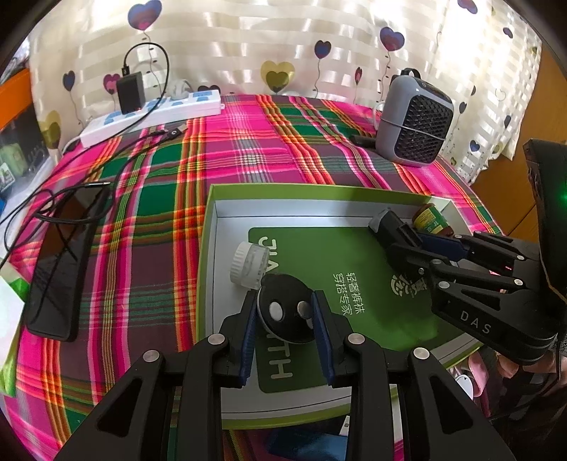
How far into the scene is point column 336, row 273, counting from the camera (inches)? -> 6.1
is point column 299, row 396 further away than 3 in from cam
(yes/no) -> Yes
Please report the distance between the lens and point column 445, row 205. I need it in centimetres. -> 19.0
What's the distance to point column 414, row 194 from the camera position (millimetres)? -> 174
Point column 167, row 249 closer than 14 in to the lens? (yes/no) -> Yes
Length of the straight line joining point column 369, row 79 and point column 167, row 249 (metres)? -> 0.545
